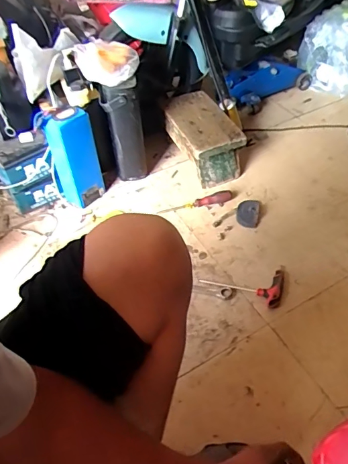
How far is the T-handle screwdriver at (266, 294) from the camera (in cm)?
101.3
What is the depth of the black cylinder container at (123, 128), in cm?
117.2
